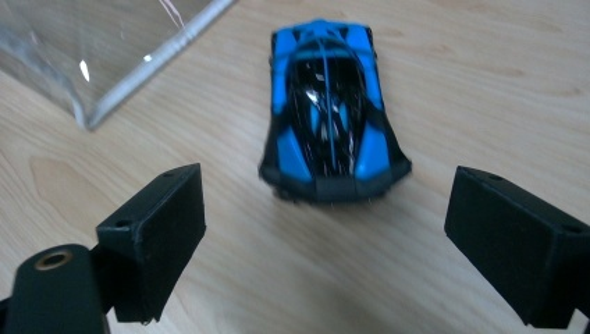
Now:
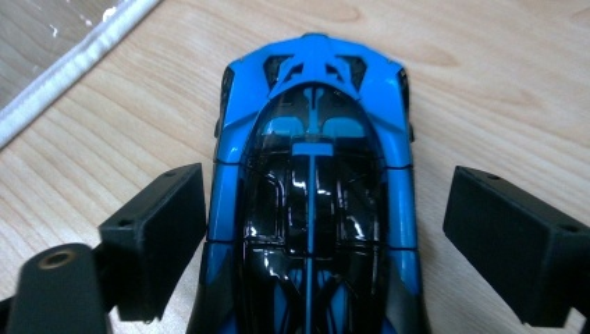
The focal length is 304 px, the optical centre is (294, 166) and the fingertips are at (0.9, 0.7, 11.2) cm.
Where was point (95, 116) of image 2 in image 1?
[187, 74]
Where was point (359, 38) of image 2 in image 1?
[344, 21]
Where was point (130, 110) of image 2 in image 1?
[208, 69]
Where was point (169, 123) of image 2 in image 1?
[233, 74]
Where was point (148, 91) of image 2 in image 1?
[219, 59]
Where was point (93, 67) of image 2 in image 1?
[183, 50]
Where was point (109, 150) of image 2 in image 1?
[199, 90]
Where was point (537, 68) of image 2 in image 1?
[449, 34]
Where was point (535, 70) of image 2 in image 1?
[448, 35]
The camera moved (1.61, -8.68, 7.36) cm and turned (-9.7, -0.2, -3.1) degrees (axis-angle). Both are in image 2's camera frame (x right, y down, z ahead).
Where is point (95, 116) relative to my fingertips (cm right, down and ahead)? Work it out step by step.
Match in image 1: (187, 74)
Lens distortion: small
With the camera's turn undone = (187, 74) rotated by (9.7, 0.2, 3.1) degrees = (188, 8)
Shift in y = 8 - 116 = -108 px
Pixels from centre = 8 - 166 = -158 px
Depth = (focal length · move down - pixels from centre · move ahead) / shift = (304 · (-8.68) - (-158) · 7.36) / (-108) = (-2638.72 - (-1162.88)) / (-108) = -1475.84 / (-108) = 13.7 cm
Right of the camera = (x - centre x) · depth / focal length = (95 - 294) · 13.7 / 304 = -9.0 cm
Down from the camera = (y - centre y) · depth / focal length = (116 - 166) · 13.7 / 304 = -2.3 cm
From the fingertips = (right, down, depth) - fingertips = (-9.0, -2.3, 13.7) - (0.9, 0.7, 11.2) = (-9.9, -3.0, 2.5) cm
Would closing now pinch that exact spot? no
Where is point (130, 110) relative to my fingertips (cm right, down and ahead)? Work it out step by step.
Match in image 1: (208, 69)
Lens distortion: small
With the camera's turn undone = (208, 69) rotated by (9.7, 0.2, 3.1) degrees = (210, 4)
Shift in y = 4 - 110 = -106 px
Pixels from centre = 4 - 166 = -162 px
Depth = (focal length · move down - pixels from centre · move ahead) / shift = (304 · (-8.68) - (-162) · 7.36) / (-106) = (-2638.72 - (-1192.32)) / (-106) = -1446.4 / (-106) = 13.6 cm
Right of the camera = (x - centre x) · depth / focal length = (130 - 294) · 13.6 / 304 = -7.3 cm
Down from the camera = (y - centre y) · depth / focal length = (110 - 166) · 13.6 / 304 = -2.5 cm
From the fingertips = (right, down, depth) - fingertips = (-7.3, -2.5, 13.6) - (0.9, 0.7, 11.2) = (-8.2, -3.2, 2.4) cm
Would closing now pinch that exact spot? no
